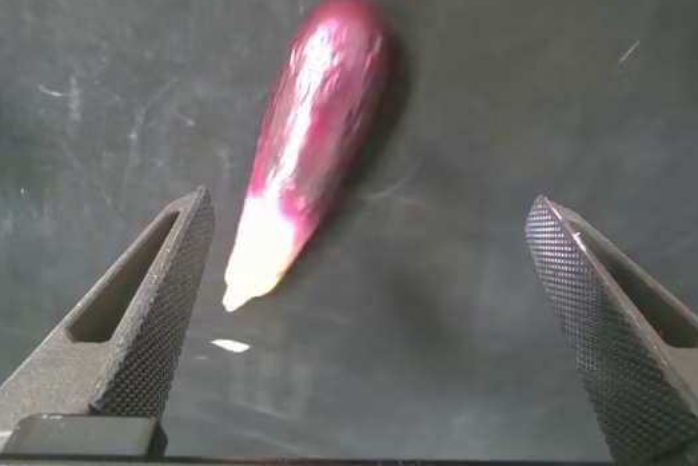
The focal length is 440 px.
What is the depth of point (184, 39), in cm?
21.5
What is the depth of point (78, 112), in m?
0.24
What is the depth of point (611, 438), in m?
0.09
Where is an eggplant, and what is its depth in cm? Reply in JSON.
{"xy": [323, 99], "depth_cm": 17.4}
